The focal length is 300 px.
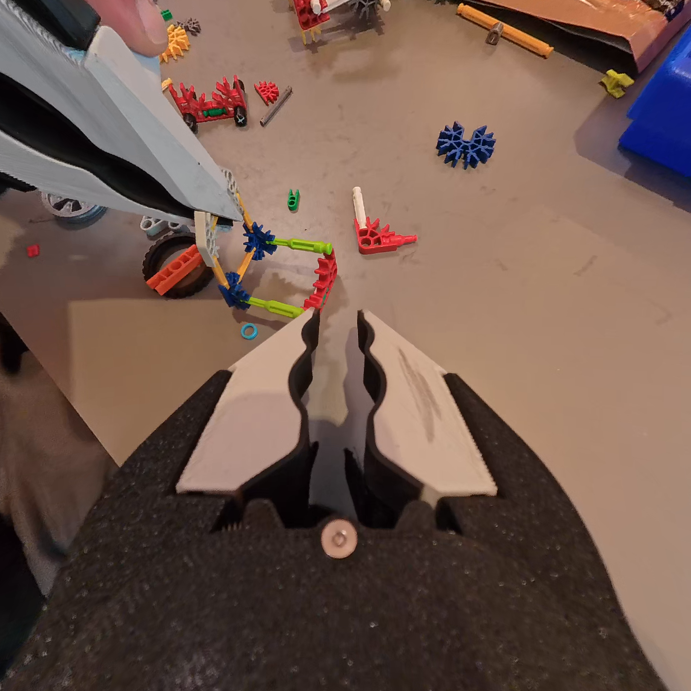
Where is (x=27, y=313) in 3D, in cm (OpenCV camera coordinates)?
(-19.9, -2.0, 18.8)

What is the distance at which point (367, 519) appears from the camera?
5.79 inches

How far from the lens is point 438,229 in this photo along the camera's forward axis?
7.63 inches

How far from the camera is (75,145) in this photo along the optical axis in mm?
97

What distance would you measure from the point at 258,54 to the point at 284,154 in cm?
11.3

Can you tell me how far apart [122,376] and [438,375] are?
17.6 centimetres

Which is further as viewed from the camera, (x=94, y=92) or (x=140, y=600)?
(x=94, y=92)

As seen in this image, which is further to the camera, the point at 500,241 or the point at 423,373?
the point at 500,241

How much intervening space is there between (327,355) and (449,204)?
0.128 m

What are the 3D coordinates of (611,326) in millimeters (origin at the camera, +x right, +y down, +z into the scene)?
(148, -11, 170)

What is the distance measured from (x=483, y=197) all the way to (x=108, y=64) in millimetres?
196

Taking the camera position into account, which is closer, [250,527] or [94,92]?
[250,527]

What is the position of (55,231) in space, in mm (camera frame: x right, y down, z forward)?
(-198, -78, 206)

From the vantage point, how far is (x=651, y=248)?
0.182 m

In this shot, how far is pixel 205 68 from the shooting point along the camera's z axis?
0.814ft

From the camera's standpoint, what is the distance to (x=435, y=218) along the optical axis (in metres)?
0.196

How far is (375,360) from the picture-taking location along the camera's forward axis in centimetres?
10.3

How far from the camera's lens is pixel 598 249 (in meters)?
0.184

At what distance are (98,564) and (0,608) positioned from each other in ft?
1.127

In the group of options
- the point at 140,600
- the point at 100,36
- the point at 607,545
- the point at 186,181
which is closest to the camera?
the point at 140,600

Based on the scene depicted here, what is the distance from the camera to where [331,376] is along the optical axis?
0.169 m

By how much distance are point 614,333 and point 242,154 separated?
0.264 meters

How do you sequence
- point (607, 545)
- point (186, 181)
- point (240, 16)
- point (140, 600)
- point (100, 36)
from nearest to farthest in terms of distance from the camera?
point (140, 600), point (100, 36), point (186, 181), point (607, 545), point (240, 16)
